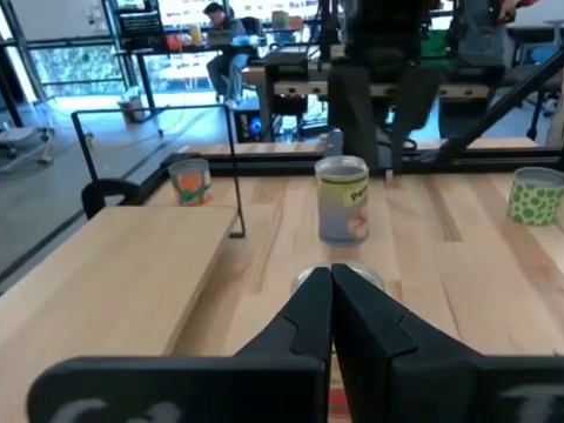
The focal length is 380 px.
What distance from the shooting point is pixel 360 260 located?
1.520 feet

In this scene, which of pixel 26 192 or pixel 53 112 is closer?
pixel 26 192

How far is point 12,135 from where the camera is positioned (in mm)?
3437

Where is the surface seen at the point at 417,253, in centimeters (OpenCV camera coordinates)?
(16.8, 5.2, 46.6)

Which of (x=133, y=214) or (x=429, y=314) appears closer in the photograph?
(x=429, y=314)

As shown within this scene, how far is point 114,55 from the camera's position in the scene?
375.2 cm

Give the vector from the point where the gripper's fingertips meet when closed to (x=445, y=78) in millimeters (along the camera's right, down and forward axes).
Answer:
(120, -129, 196)

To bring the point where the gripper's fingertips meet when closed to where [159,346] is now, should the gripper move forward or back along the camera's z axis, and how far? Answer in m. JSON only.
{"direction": "forward", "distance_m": 0.204}

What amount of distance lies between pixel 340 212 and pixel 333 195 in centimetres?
2.4

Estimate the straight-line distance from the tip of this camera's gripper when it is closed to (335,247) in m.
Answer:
0.389

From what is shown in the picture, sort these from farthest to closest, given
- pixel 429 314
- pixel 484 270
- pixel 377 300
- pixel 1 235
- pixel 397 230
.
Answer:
pixel 1 235
pixel 397 230
pixel 484 270
pixel 429 314
pixel 377 300

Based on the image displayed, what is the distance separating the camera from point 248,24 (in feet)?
11.539

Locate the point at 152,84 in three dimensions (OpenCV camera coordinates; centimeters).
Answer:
(-134.8, -132.5, 399.4)

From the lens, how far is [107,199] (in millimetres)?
634

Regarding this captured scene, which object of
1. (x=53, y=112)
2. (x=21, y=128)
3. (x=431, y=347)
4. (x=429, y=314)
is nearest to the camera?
(x=431, y=347)

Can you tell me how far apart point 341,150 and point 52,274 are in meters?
0.502

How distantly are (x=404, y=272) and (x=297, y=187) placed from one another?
0.275 m

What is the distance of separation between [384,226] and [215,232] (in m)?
0.232

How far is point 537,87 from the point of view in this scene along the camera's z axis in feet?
1.927

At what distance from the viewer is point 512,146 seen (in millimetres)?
723

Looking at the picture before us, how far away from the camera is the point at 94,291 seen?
1.261 ft

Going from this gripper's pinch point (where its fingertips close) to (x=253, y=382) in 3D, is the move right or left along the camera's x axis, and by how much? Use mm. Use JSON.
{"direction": "left", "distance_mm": 16}

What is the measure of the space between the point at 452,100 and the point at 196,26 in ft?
12.189

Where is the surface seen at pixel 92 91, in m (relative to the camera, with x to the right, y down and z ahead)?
(-2.134, -1.355, 4.329)

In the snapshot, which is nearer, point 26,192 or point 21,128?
point 26,192

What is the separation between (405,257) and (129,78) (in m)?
4.302

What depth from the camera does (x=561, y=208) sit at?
0.531 meters
